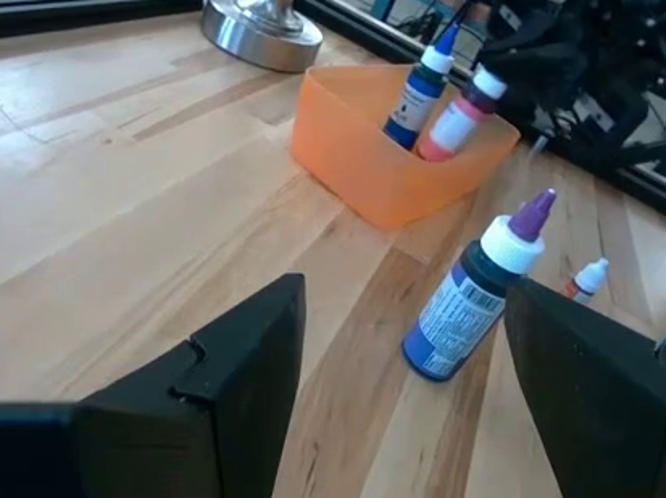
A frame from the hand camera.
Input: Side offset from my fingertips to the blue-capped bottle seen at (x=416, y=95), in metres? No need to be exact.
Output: 0.03 to the right
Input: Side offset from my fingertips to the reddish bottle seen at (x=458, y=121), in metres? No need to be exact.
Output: 0.07 to the right
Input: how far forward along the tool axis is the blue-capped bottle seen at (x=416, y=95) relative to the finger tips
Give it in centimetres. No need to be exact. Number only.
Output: 38
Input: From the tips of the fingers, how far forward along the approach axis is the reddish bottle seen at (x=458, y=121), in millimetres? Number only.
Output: 359
